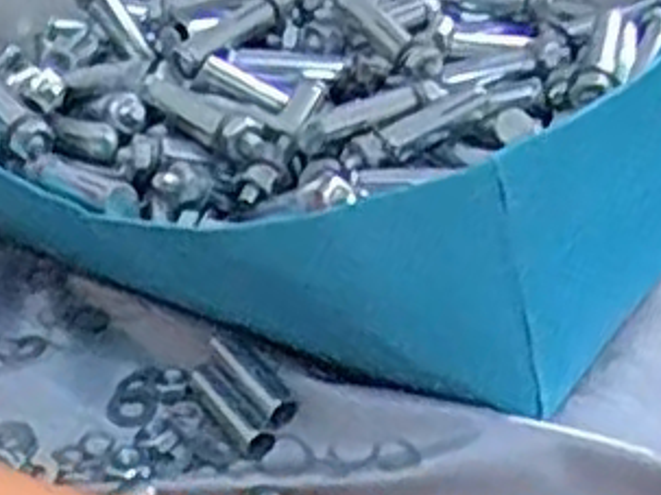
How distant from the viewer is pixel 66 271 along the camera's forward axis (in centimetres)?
47.1

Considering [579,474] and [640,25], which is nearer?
[579,474]

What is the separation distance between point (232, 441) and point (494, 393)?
8.4 centimetres

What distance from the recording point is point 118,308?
0.45 m

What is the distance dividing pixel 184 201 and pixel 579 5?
0.23 meters

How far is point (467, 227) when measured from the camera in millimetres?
360

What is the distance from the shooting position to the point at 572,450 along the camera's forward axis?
1.217ft

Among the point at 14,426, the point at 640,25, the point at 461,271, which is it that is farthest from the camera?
the point at 640,25

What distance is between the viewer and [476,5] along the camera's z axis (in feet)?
1.58

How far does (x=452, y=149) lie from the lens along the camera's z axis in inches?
15.55

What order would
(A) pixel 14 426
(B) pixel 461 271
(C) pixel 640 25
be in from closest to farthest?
(B) pixel 461 271 < (A) pixel 14 426 < (C) pixel 640 25

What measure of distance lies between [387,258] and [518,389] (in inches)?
2.42

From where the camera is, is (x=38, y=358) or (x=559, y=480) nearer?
(x=559, y=480)

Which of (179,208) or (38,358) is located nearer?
(179,208)

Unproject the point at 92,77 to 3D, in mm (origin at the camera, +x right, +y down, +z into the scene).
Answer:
(-82, -59, 420)

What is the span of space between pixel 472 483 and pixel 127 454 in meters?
0.11

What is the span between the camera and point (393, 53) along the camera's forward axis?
1.372 ft

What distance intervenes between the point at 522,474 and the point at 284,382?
0.277ft

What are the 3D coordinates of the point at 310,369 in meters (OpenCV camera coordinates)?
(-0.007, 0.040, 0.409)

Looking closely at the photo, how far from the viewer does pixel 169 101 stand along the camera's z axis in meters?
0.40

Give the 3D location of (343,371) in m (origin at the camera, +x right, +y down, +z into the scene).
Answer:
(0.004, 0.041, 0.407)

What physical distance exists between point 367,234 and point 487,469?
7.9 centimetres

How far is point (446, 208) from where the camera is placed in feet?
1.17
